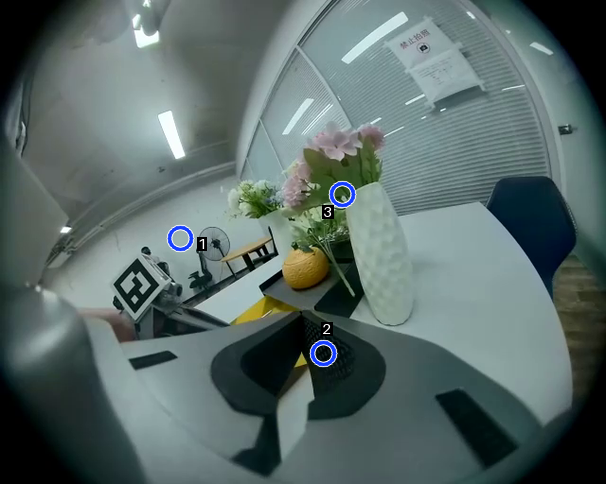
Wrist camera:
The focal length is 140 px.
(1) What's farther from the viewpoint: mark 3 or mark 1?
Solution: Mark 1
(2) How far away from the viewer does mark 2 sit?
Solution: ~75 mm
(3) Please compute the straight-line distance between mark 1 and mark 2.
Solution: ~4144 mm
